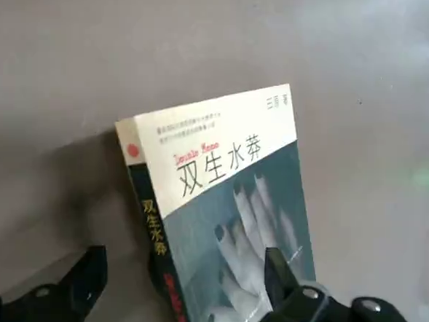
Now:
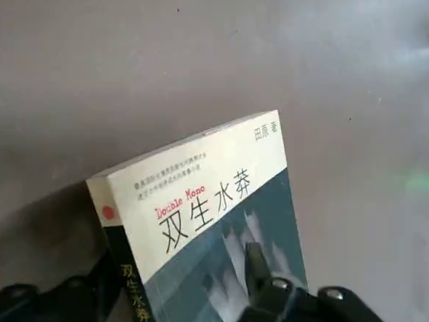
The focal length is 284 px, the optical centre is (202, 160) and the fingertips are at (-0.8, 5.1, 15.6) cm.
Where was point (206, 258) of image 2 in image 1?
[218, 210]
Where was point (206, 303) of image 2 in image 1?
[217, 251]
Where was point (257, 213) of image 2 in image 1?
[266, 178]
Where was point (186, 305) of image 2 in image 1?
[198, 248]
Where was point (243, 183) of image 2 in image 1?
[254, 148]
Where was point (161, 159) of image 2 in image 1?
[180, 111]
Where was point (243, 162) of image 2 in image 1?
[255, 128]
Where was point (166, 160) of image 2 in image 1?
[185, 113]
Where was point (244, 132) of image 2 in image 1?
[257, 100]
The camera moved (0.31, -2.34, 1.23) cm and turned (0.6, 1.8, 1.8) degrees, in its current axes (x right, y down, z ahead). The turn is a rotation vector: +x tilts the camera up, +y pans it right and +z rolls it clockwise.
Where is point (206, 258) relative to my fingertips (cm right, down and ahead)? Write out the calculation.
Match in image 1: (218, 210)
Lens distortion: small
With the camera's turn undone = (218, 210) rotated by (-0.6, -1.8, -1.8) degrees = (211, 213)
Disparity in y = 213 - 258 = -45 px
Pixels from centre = 213 - 160 = 53 px
Depth = (focal length × move down - pixels from centre × move ahead) / disparity = (284 × (-2.34) - 53 × 1.23) / (-45) = (-664.56 - 65.19) / (-45) = -729.75 / (-45) = 16.2 cm
Right of the camera = (x - centre x) × depth / focal length = (206 - 202) × 16.2 / 284 = 0.2 cm
Down from the camera = (y - centre y) × depth / focal length = (258 - 160) × 16.2 / 284 = 5.6 cm
From the fingertips = (right, down, depth) - fingertips = (0.2, 5.6, 16.2) - (-0.8, 5.1, 15.6) = (1.0, 0.5, 0.6) cm
Between the fingers? maybe
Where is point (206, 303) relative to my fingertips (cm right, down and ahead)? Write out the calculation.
Match in image 1: (217, 251)
Lens distortion: small
With the camera's turn undone = (217, 251) rotated by (-0.6, -1.8, -1.8) degrees = (211, 254)
Disparity in y = 254 - 303 = -49 px
Pixels from centre = 254 - 160 = 94 px
Depth = (focal length × move down - pixels from centre × move ahead) / disparity = (284 × (-2.34) - 94 × 1.23) / (-49) = (-664.56 - 115.62) / (-49) = -780.18 / (-49) = 15.9 cm
Right of the camera = (x - centre x) × depth / focal length = (206 - 202) × 15.9 / 284 = 0.2 cm
Down from the camera = (y - centre y) × depth / focal length = (303 - 160) × 15.9 / 284 = 8.0 cm
From the fingertips = (right, down, depth) - fingertips = (0.2, 8.0, 15.9) - (-0.8, 5.1, 15.6) = (1.0, 2.9, 0.3) cm
Between the fingers? no
